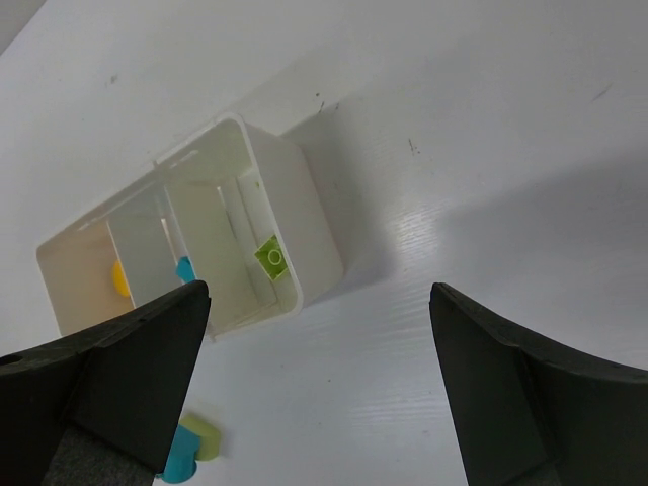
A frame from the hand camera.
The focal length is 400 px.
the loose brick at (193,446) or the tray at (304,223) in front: tray
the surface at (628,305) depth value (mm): 246
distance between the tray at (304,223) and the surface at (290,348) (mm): 139
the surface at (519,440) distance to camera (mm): 77
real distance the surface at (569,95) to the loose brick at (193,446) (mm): 447
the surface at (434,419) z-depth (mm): 313
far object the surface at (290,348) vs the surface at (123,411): surface at (290,348)
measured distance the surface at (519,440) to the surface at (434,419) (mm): 261
